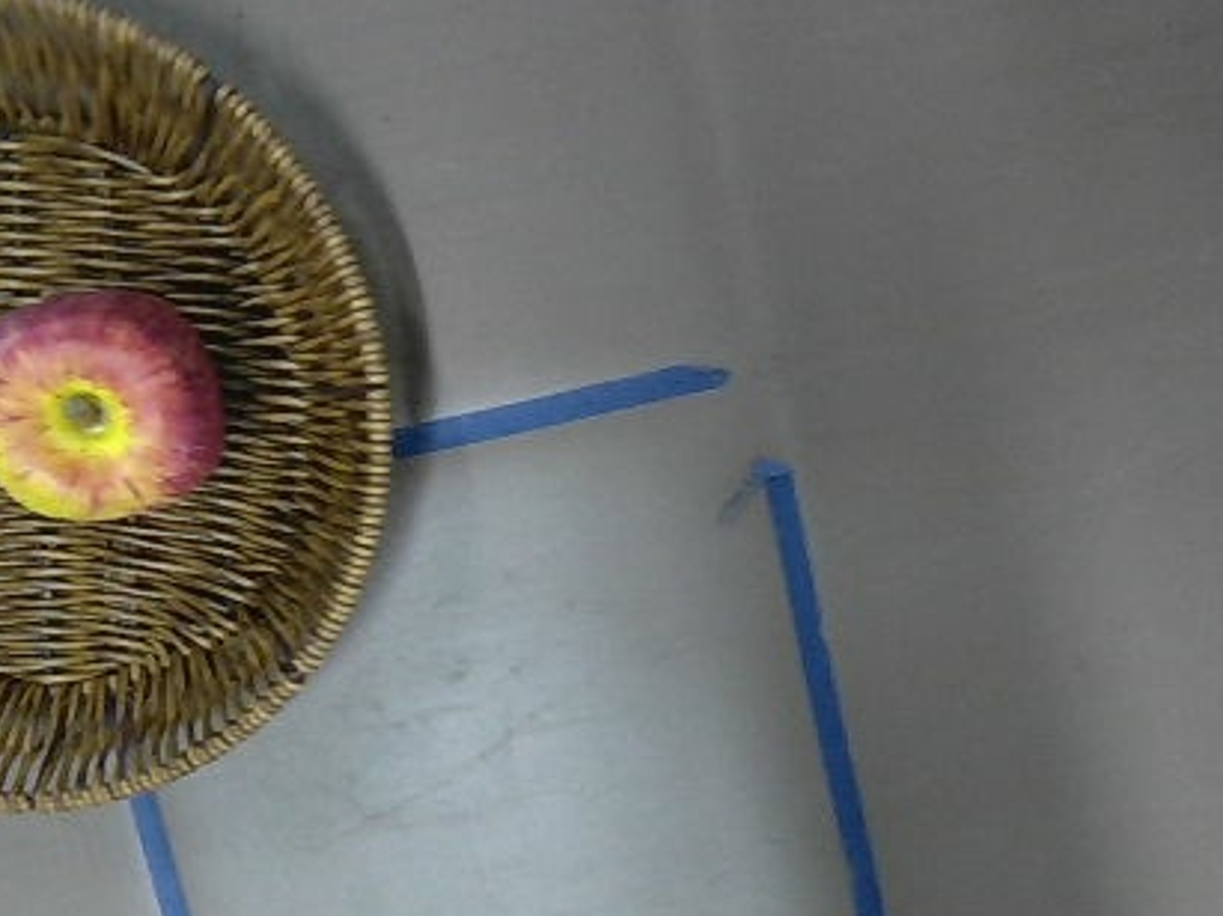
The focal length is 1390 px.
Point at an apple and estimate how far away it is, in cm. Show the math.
Location: (96, 388)
Endpoints: (98, 289), (98, 518)
Span in the image = 518 − 289 = 229 px
Real span ≈ 6.4 cm
Depth = focal length × real span / span in the image = 1390 × 6.4 / 229 = 38.8 cm
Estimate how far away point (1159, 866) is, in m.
0.476
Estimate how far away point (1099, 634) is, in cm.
46.2
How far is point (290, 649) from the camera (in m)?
0.437
